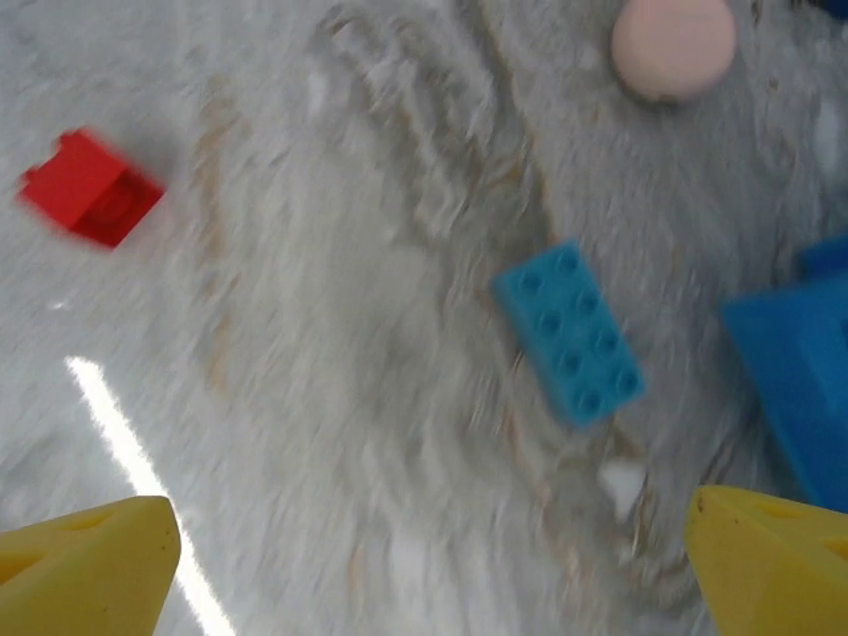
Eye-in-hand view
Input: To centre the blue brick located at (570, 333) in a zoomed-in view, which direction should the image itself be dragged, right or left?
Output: left
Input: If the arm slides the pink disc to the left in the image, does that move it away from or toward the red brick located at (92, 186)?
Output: toward
